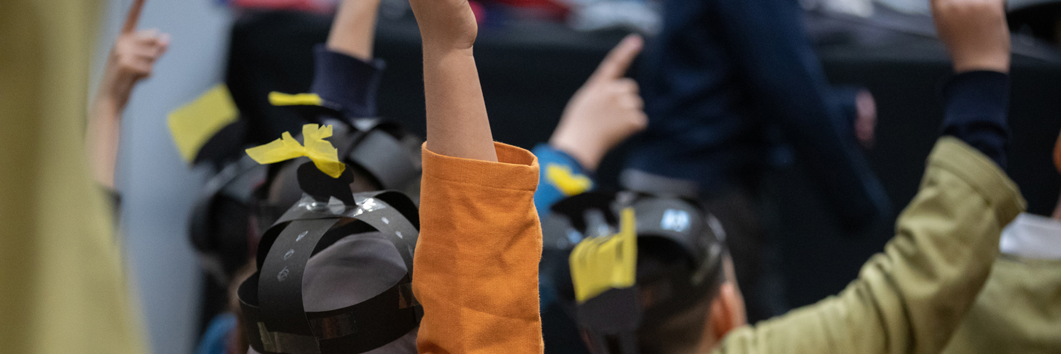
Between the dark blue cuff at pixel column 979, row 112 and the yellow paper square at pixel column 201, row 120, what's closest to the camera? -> The dark blue cuff.
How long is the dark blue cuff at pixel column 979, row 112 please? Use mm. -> 91 millimeters.
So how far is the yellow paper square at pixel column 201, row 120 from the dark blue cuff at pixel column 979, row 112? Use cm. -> 79.4 centimeters.
